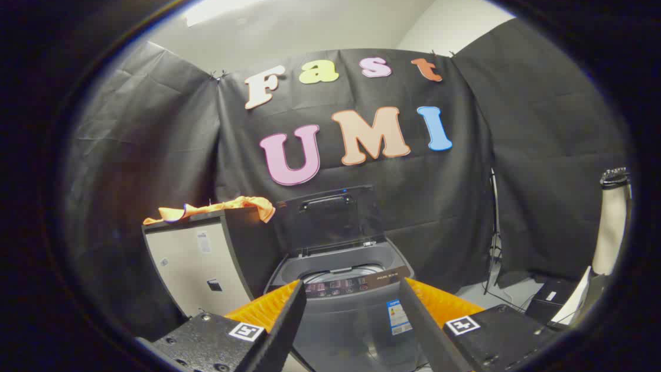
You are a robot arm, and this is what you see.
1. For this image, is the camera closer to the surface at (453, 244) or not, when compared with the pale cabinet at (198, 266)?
No
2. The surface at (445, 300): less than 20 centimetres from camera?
Yes
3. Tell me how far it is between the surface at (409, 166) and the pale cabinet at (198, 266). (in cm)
92.0 centimetres
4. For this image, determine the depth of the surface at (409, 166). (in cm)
86.2 centimetres
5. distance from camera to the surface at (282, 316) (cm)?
8.1 centimetres
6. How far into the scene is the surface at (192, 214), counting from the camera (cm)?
34.1 centimetres
